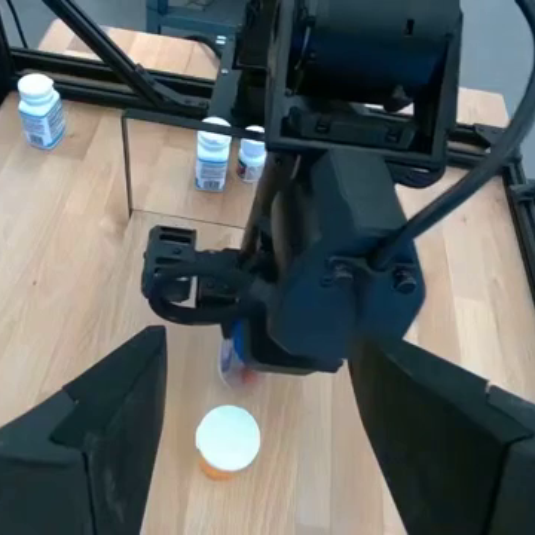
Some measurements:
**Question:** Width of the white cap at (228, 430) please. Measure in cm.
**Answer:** Roughly 4.5 cm.

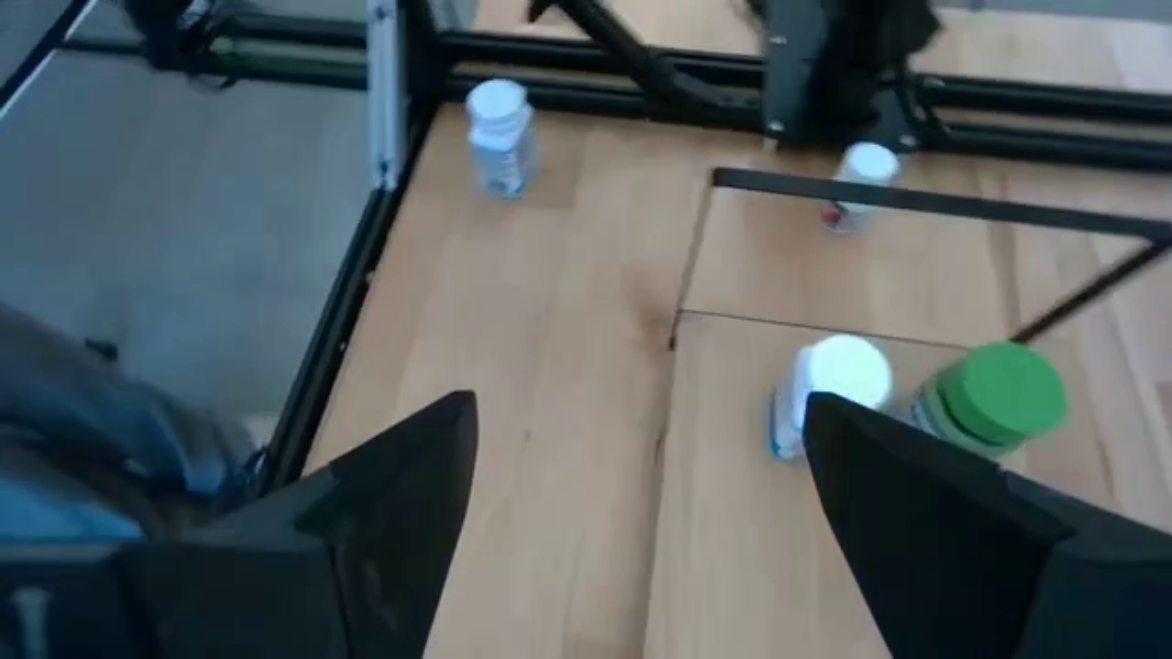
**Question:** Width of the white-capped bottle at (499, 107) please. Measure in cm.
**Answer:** Roughly 4.8 cm.

